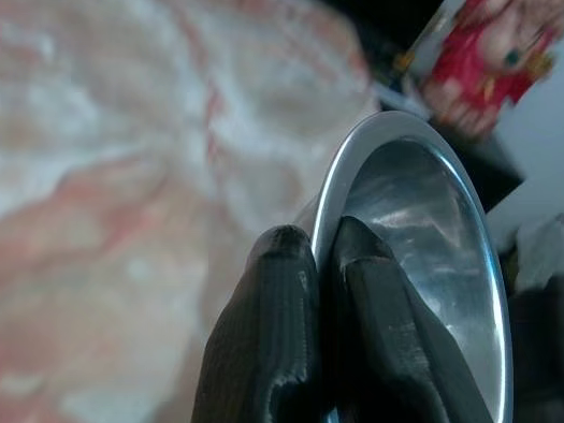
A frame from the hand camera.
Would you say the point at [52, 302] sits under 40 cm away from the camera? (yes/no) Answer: Yes
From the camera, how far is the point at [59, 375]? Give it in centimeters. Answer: Approximately 15.8 cm
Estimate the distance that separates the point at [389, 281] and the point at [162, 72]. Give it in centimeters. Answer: Approximately 30.6 cm
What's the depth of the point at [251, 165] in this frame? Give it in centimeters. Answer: Approximately 30.4 cm
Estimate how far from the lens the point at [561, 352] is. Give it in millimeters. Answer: Approximately 850 mm
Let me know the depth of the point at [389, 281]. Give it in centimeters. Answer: Approximately 7.0 cm
